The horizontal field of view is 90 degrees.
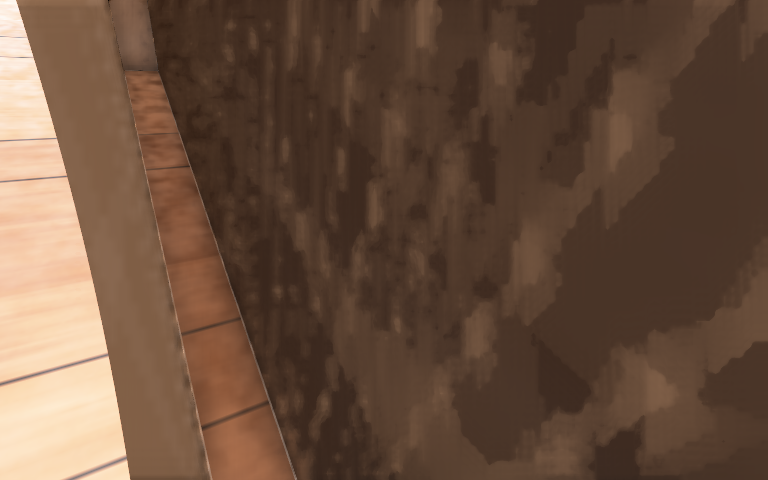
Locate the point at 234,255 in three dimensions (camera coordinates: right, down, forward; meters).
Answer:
(-0.195, 0.020, 0.504)

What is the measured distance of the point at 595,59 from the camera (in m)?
0.074

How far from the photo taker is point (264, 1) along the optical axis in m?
0.227

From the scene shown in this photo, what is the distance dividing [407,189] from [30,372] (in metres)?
0.535

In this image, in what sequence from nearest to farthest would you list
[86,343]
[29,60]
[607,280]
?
[607,280], [86,343], [29,60]

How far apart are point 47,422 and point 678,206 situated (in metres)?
0.565

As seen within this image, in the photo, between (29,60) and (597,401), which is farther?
(29,60)

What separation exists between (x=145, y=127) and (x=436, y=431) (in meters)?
0.926

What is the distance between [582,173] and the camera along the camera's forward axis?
8.1cm

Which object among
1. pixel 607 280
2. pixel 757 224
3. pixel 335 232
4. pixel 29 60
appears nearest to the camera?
pixel 757 224

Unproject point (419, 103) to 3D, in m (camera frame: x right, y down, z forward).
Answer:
(0.011, -0.043, 0.122)

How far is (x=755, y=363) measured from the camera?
6.2 centimetres

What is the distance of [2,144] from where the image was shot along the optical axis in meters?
0.699

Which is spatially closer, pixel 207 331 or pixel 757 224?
pixel 757 224

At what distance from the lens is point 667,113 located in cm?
6.6

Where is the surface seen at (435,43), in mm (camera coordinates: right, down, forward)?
(15, -56, 111)

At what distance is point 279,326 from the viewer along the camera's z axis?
353 millimetres

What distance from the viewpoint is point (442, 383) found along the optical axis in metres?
0.140

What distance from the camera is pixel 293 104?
217 millimetres

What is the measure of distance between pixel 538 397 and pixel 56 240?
0.710 m

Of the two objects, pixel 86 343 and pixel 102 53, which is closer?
pixel 102 53

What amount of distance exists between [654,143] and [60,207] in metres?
0.795

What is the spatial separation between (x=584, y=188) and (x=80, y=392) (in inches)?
21.75
